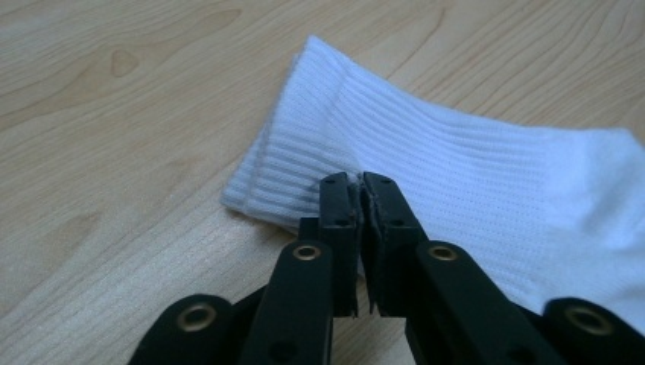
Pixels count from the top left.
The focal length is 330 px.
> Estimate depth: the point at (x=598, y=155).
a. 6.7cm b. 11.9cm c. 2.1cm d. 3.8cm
b
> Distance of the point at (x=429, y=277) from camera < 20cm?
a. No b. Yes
b
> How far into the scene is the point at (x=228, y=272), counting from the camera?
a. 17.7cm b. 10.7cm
b
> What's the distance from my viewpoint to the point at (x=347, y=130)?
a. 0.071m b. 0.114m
b
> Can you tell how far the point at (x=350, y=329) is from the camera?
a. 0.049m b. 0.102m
b
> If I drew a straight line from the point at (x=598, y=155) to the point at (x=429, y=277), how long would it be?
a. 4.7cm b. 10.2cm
b
